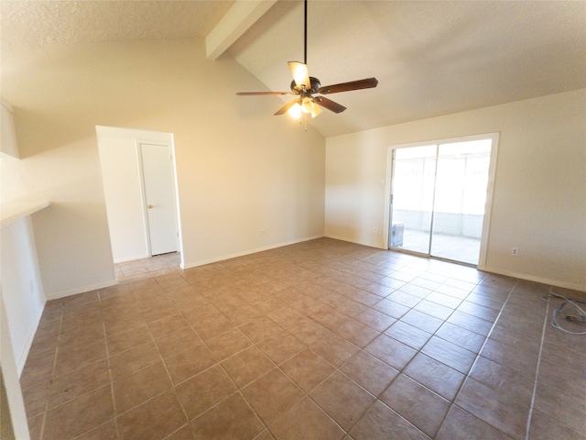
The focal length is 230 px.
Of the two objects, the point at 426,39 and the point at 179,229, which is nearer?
the point at 426,39

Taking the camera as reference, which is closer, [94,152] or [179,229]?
[94,152]

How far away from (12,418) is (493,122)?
523 cm

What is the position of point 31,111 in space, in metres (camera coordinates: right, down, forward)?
(-2.95, -1.22, 2.62)

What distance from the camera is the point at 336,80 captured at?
3.77 metres

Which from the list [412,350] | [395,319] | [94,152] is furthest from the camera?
[94,152]

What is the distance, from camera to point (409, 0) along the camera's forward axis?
237 centimetres

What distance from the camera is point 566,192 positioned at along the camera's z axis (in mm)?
3021

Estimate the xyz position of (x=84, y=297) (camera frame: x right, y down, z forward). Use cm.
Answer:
(-265, 98, 295)

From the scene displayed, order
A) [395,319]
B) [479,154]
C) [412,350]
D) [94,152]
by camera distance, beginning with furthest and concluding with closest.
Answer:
[479,154], [94,152], [395,319], [412,350]

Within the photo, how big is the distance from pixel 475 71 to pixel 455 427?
148 inches

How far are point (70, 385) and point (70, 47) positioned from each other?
139 inches

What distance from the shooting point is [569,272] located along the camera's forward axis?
121 inches

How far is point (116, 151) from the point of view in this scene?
414 cm

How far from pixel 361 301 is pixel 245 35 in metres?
4.12

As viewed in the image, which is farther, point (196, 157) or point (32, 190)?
point (196, 157)

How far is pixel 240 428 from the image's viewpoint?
1.37 m

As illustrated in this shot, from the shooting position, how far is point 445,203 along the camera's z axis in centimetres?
621

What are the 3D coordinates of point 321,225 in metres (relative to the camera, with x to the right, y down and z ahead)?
(0.77, 0.16, 6.18)

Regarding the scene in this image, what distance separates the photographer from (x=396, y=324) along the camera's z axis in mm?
2363

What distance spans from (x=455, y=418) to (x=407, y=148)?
4.28 meters

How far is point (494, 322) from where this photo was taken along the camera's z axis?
2381mm

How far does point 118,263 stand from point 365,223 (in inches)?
199
